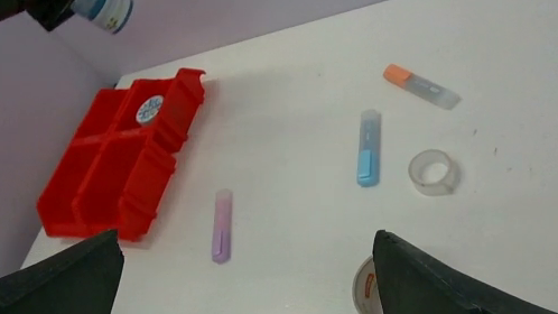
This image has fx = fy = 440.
Q: Q: lateral offset of the light-blue marker at (369, 154) from the end effector's fingertips. Answer in cm. Answer in JSON. Positive means right.
A: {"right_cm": 13.8}
Q: how far in front of the tool tip is the light-blue marker at (369, 154), along the approach
Answer in cm. Answer in JSON.
A: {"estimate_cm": 30.8}
